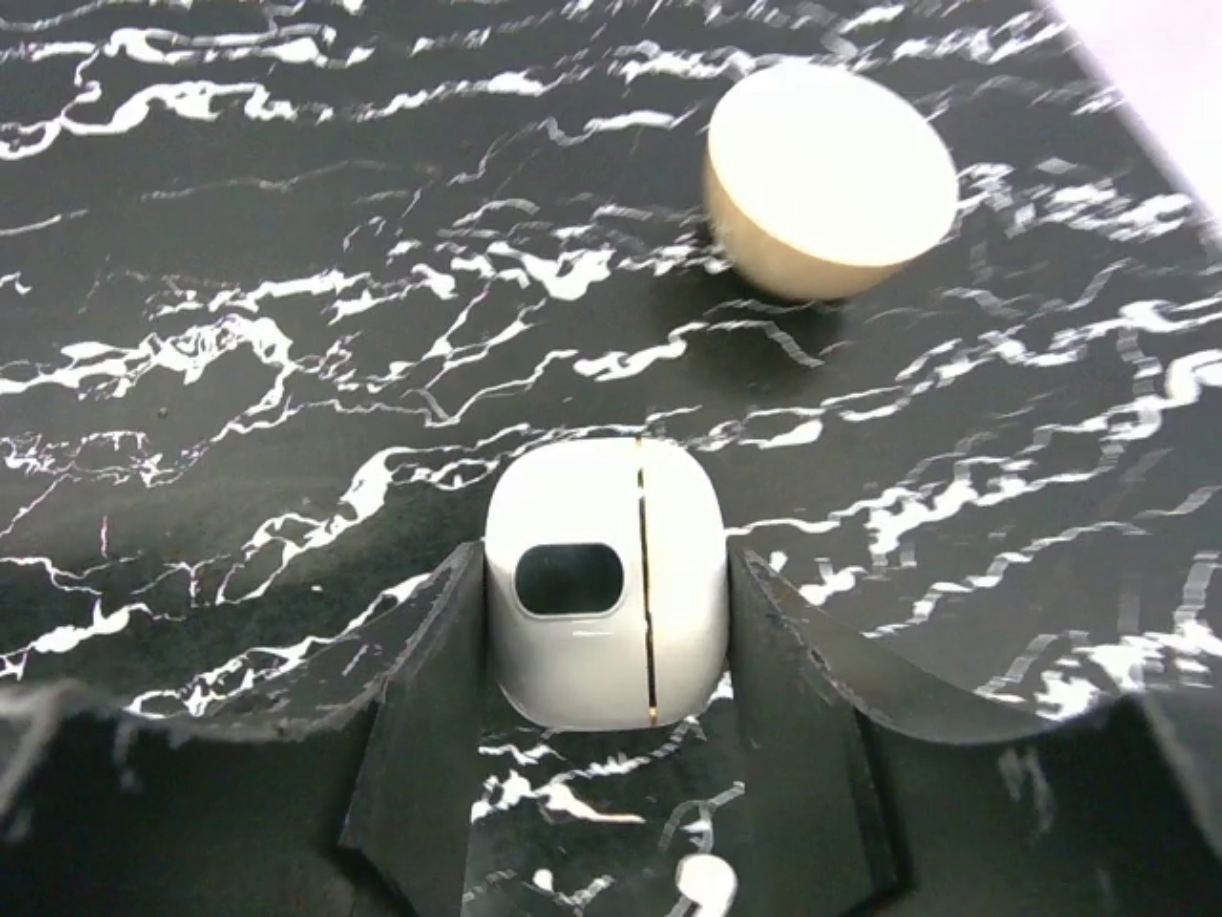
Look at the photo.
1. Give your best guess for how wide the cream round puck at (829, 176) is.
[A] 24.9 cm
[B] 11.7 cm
B
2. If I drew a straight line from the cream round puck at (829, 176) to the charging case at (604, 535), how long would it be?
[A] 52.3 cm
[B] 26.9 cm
B
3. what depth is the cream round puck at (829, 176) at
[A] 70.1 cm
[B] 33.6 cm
B
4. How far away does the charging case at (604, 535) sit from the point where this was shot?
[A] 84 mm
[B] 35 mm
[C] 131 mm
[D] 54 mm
C
